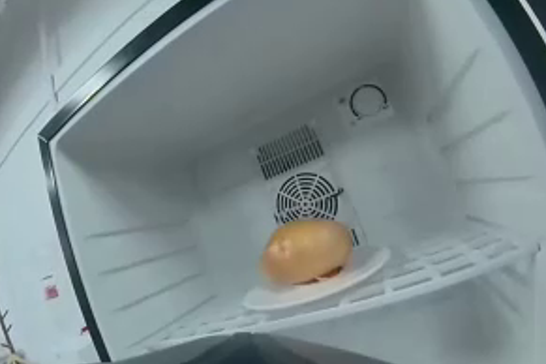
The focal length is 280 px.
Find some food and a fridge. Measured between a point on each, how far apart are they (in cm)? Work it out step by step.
Food: pixel (310, 250), depth: about 24.5 cm
Fridge: pixel (477, 66), depth: about 14.2 cm
Gap in the image plane: about 15.7 cm
Depth gap = 24.5 - 14.2 = 10.3 cm
Total distance = sqrt(gap in the image plane^2 + depth gap^2) = sqrt(15.7^2 + 10.3^2) = 18.8 cm
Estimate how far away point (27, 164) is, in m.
1.36
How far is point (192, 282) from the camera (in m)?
0.37
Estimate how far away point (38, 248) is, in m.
1.18
